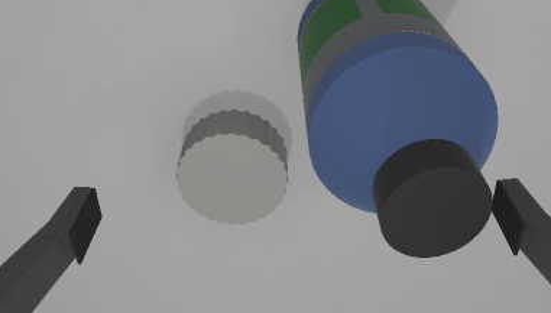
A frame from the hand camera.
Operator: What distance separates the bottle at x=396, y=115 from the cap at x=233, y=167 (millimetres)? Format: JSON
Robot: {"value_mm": 120}
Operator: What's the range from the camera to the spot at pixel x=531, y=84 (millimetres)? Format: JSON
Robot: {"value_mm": 251}
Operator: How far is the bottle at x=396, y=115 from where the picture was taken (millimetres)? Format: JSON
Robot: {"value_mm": 142}
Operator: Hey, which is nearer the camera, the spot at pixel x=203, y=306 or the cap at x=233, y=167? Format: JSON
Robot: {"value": "cap at x=233, y=167"}
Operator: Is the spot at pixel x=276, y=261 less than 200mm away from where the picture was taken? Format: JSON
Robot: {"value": false}
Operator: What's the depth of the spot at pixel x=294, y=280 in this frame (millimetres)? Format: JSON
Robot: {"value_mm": 322}
